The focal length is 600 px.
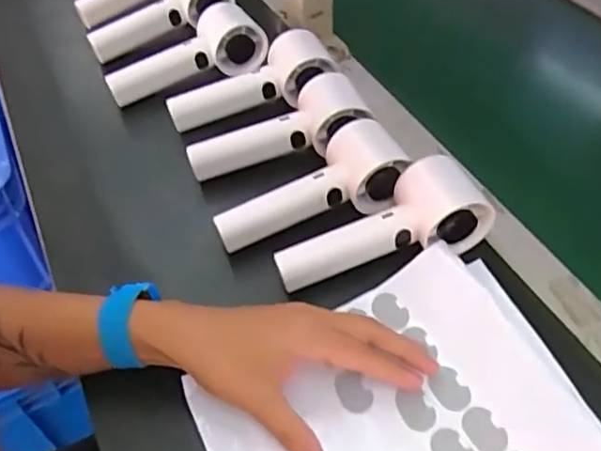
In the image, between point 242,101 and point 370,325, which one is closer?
point 370,325

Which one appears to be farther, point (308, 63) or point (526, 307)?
point (308, 63)

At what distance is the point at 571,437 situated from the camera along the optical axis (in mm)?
348

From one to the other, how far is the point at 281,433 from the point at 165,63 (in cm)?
39.7

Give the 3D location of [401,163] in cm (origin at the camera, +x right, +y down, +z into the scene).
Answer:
(7.7, -4.7, 45.2)

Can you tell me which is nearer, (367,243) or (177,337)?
(177,337)

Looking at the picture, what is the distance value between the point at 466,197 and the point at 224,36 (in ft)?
1.012

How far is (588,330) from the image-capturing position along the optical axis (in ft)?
1.350

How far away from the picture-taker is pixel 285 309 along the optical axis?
370 millimetres

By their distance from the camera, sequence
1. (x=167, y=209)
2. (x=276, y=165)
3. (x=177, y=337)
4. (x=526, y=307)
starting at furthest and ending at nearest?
1. (x=167, y=209)
2. (x=276, y=165)
3. (x=526, y=307)
4. (x=177, y=337)

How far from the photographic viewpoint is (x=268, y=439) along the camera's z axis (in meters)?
0.365

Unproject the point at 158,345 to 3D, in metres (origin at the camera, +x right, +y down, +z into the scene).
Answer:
(-0.084, 0.070, 0.360)

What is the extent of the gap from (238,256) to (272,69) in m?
0.192

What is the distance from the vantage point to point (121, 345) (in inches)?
14.62

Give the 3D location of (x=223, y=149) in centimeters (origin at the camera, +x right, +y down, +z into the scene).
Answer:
(-6.5, -6.4, 50.2)

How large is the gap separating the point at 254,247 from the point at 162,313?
0.105m

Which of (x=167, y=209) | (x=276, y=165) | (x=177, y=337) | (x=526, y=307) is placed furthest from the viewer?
(x=167, y=209)

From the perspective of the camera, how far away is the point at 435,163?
1.444 ft

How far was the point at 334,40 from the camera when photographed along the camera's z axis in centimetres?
64.3

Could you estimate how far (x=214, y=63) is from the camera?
23.56 inches

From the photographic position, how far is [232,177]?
20.37 inches

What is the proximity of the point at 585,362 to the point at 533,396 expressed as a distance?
1.98 inches

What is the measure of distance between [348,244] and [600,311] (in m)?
0.185
